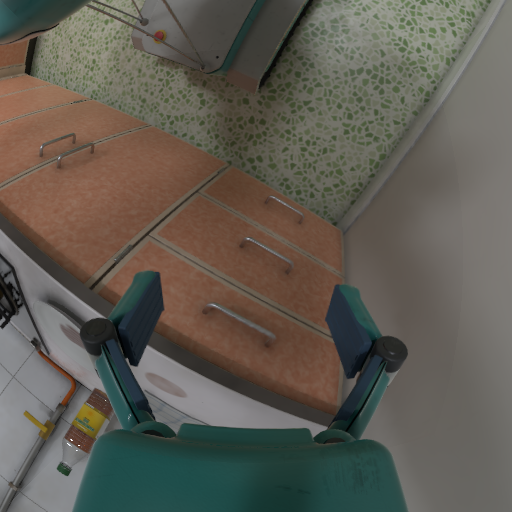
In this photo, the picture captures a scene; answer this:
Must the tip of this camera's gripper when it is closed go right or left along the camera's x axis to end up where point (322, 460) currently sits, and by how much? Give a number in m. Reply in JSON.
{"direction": "right", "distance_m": 0.019}

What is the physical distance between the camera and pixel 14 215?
0.348 metres

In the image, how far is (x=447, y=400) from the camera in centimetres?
22.7

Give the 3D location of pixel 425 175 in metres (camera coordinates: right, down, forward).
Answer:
(0.421, -0.200, 0.540)

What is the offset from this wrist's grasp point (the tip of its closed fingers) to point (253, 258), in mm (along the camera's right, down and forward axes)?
(-1, -17, 448)

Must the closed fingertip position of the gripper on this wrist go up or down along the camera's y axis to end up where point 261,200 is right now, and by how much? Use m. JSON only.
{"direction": "up", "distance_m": 0.192}

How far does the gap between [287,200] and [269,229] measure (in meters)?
0.227

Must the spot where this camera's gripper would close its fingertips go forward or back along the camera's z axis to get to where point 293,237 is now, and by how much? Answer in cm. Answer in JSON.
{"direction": "forward", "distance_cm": 59.0}

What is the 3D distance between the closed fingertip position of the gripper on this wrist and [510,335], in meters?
0.302

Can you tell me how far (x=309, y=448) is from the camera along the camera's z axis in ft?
0.153

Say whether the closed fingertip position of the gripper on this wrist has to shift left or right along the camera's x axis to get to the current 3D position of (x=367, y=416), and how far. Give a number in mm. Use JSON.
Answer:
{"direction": "right", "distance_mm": 42}

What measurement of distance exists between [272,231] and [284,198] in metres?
0.229

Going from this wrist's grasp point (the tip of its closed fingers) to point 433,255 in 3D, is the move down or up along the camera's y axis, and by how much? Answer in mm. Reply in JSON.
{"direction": "up", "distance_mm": 24}

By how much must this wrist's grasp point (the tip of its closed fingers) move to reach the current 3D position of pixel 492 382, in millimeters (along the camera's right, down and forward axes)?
(263, 115, 47)

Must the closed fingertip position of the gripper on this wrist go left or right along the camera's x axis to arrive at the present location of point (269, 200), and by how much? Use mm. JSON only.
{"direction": "right", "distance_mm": 47}

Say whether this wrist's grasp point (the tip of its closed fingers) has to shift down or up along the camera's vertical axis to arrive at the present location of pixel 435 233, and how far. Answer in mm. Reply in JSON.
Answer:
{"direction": "up", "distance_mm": 66}

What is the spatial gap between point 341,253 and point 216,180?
44.3 centimetres

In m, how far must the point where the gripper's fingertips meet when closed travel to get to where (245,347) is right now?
0.308

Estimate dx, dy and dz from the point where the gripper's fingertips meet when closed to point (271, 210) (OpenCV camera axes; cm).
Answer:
(5.1, -15.8, 64.1)

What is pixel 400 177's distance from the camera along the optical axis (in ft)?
2.221
